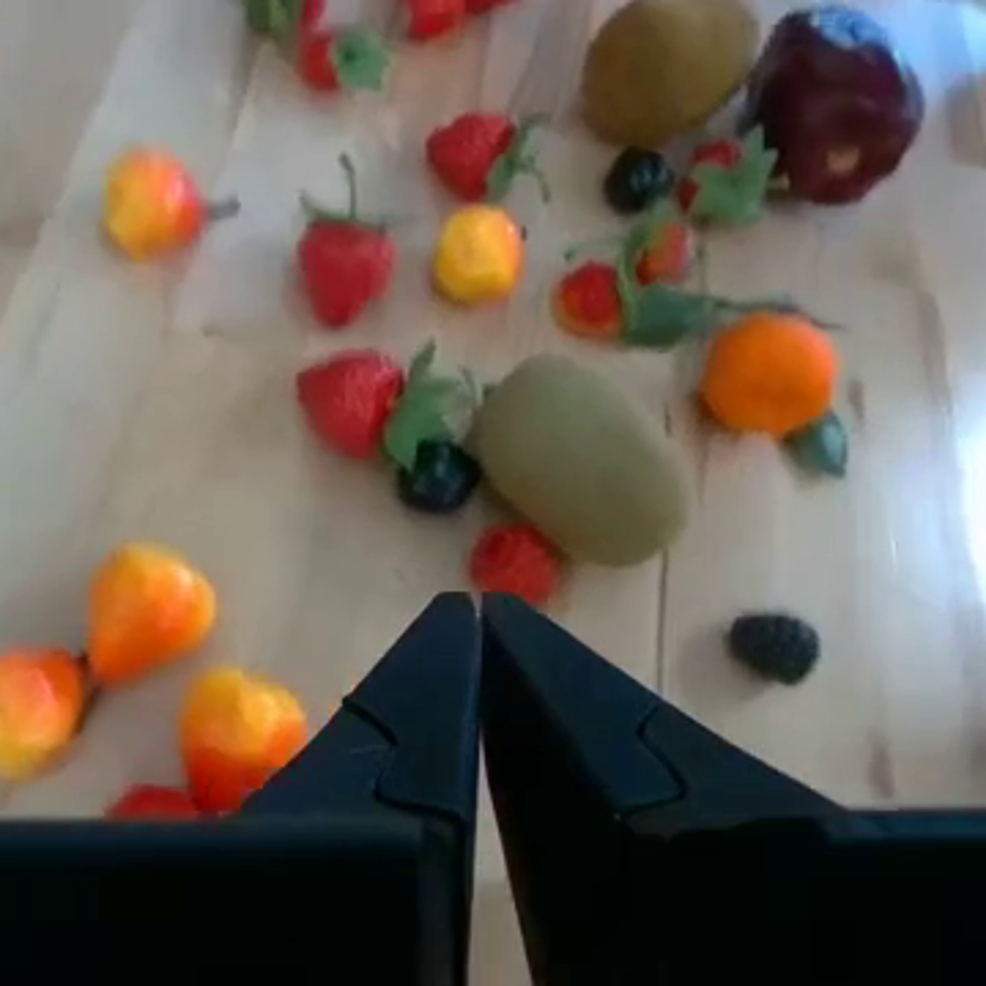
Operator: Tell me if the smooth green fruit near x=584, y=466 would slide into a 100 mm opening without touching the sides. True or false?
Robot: true
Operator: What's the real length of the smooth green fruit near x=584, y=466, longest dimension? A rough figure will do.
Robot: Around 69 mm, longest side.
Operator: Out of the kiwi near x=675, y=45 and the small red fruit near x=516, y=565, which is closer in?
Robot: The small red fruit is the nearer one.
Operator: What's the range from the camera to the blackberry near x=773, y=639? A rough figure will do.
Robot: About 280 mm.
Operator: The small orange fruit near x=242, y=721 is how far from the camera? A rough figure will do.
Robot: About 215 mm from the camera.
